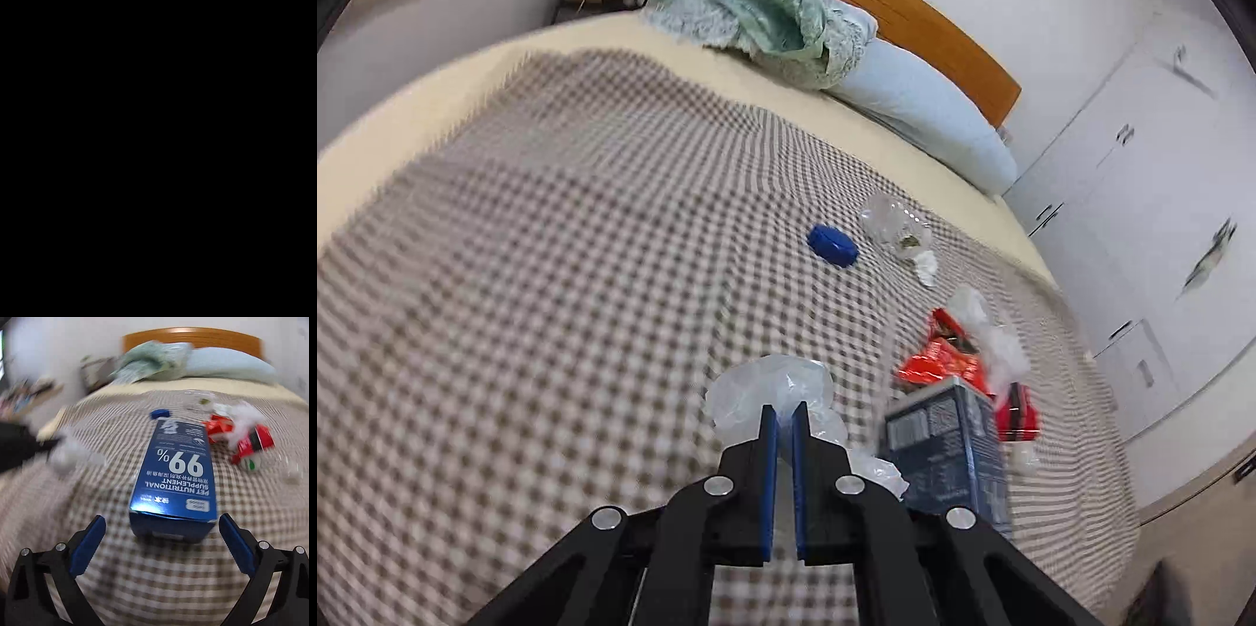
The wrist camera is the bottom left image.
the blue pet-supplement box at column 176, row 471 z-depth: 131mm
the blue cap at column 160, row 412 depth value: 356mm
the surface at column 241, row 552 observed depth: 68mm
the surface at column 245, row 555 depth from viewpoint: 63mm
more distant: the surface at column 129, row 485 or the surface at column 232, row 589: the surface at column 129, row 485
